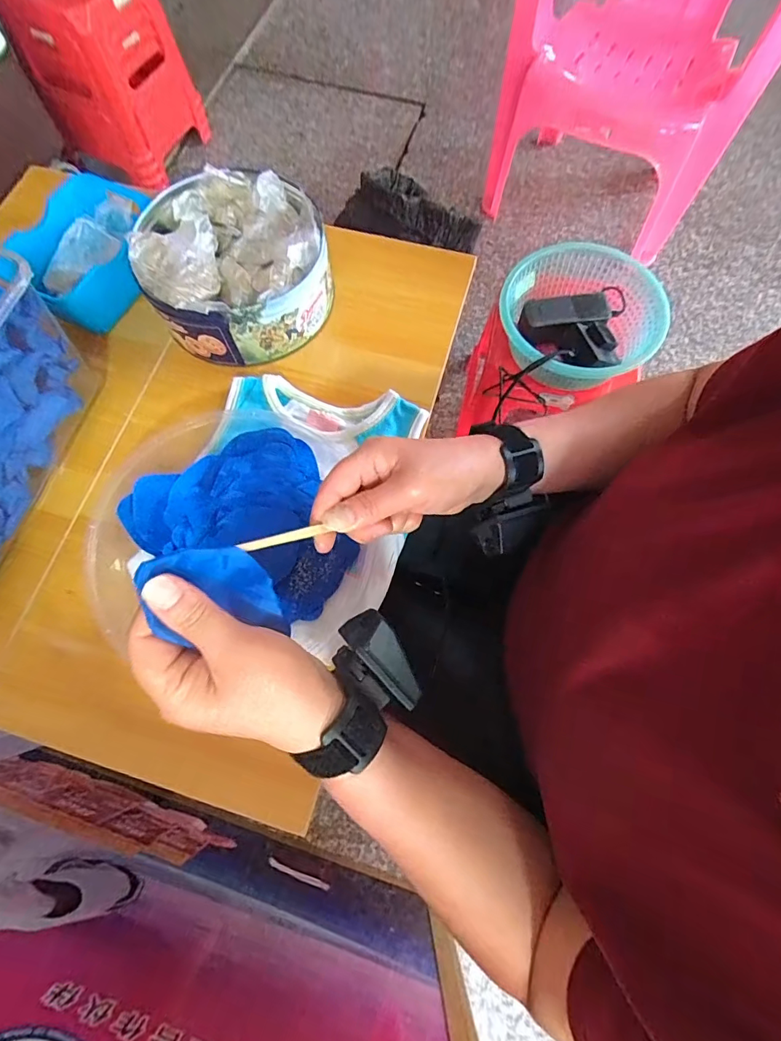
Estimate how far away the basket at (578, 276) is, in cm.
72.4
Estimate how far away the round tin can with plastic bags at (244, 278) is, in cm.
48.6
